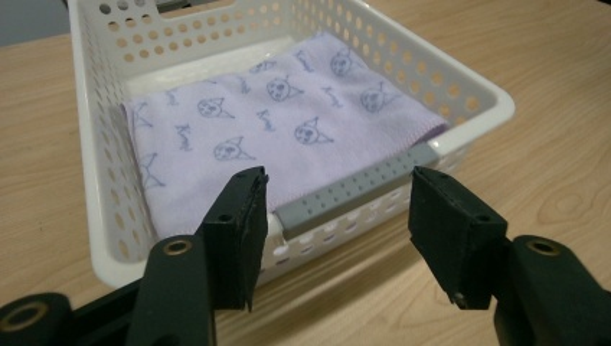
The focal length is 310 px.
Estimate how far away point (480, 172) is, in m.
0.242
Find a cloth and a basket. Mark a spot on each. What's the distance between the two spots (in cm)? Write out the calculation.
Cloth: at (309, 117), depth ≈ 23.9 cm
Basket: at (144, 52), depth ≈ 31.6 cm
Offset across the image ≈ 18.4 cm
Depth offset = 31.6 − 23.9 = 7.7 cm
Distance = √(offset across the image² + depth offset²) = √(18.4² + 7.7²) = 19.9 cm
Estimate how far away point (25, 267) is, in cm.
19.7
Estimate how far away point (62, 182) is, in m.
0.241
